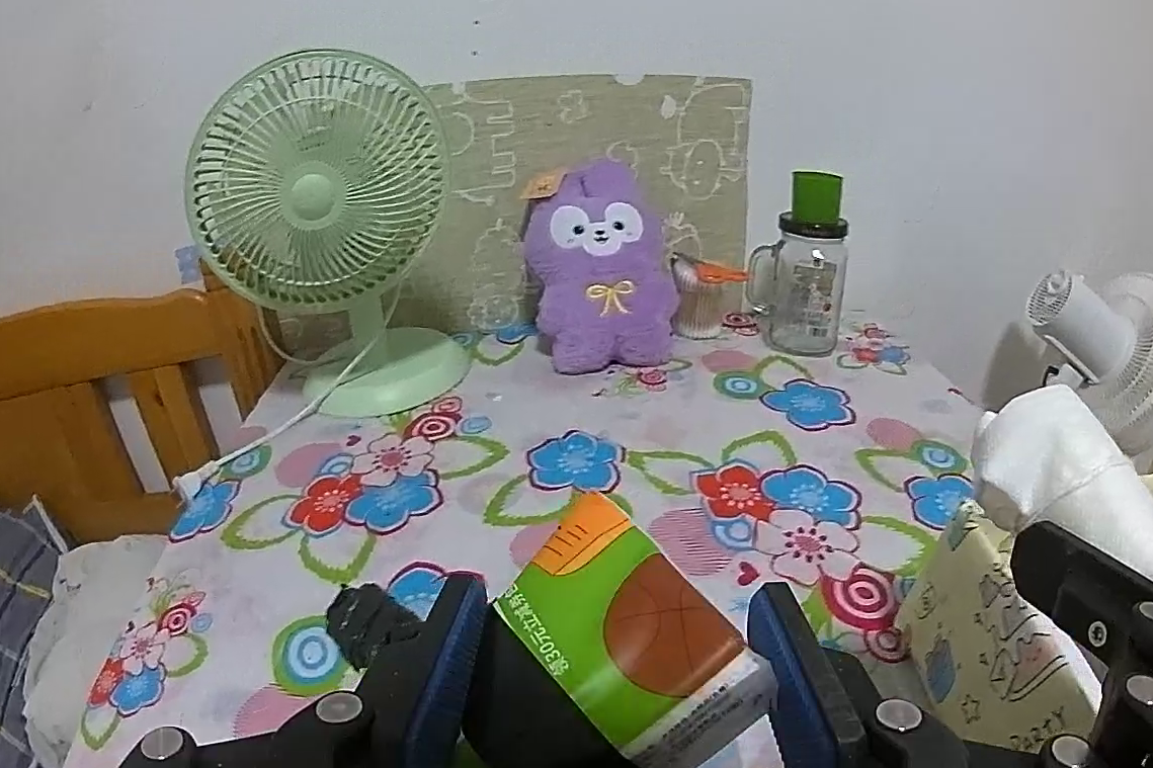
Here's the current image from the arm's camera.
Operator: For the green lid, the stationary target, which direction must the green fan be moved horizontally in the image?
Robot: right
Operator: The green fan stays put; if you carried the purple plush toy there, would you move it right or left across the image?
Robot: left
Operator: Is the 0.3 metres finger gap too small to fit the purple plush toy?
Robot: no
